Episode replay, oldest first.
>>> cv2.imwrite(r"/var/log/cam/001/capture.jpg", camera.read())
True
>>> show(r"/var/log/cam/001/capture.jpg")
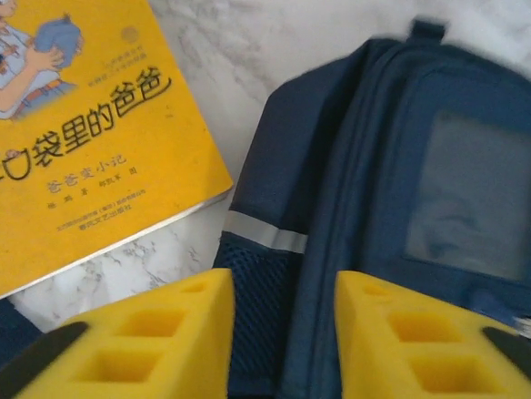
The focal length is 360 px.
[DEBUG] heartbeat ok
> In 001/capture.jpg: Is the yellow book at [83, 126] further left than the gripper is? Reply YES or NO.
YES
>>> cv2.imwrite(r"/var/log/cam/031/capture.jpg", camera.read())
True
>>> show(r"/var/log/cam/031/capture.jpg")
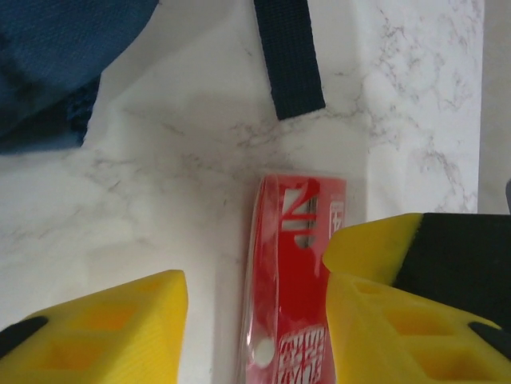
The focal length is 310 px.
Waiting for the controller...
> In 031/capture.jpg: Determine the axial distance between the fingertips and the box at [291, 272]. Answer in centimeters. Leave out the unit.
5.2
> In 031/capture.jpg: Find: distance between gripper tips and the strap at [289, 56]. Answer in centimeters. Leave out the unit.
10.7
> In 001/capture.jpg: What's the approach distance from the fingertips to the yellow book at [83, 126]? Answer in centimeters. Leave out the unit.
10.9
